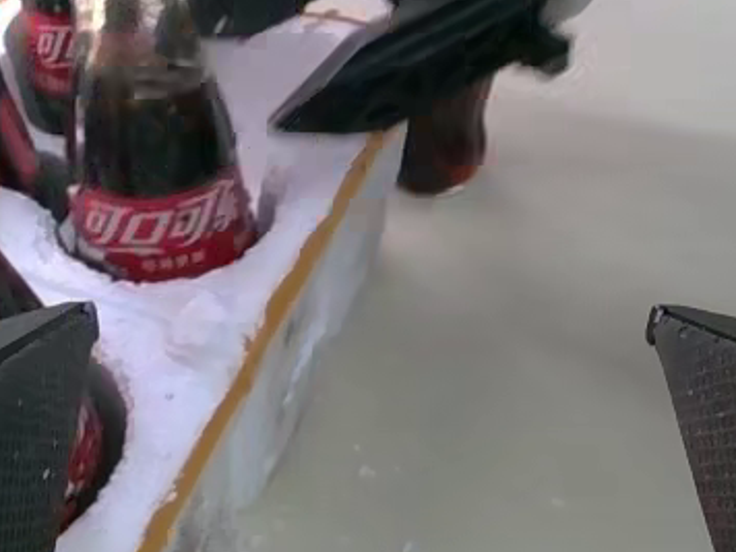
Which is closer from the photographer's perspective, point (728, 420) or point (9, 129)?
point (728, 420)

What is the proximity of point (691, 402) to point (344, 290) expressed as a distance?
22.1 cm

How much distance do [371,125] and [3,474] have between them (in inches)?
7.42

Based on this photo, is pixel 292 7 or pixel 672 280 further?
pixel 672 280

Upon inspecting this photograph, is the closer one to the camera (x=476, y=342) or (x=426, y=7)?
(x=426, y=7)

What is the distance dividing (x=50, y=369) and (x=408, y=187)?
323 mm

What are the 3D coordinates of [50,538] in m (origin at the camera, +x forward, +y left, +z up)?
(0.083, 0.033, -0.027)

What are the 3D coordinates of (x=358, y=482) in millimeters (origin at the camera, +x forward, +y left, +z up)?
(286, 3, -72)

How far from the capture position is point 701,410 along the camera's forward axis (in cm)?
9.5

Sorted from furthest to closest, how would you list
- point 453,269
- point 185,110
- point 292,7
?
1. point 453,269
2. point 292,7
3. point 185,110

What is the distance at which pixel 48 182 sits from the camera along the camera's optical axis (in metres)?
0.273

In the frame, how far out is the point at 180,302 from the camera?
0.215 meters

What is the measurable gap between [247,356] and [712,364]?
0.133m

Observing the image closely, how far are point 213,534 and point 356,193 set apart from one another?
116mm

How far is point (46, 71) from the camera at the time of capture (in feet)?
0.964

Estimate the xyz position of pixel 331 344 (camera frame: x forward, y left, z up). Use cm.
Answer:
(32.7, 1.5, -2.7)

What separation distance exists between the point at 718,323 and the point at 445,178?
0.305 m

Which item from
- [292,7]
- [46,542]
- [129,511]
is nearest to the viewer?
[46,542]

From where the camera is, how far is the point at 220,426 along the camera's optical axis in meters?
0.202

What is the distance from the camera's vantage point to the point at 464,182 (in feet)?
1.334

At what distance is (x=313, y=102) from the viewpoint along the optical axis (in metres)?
0.240

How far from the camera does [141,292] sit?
0.219 m

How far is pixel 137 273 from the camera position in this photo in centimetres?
22.7
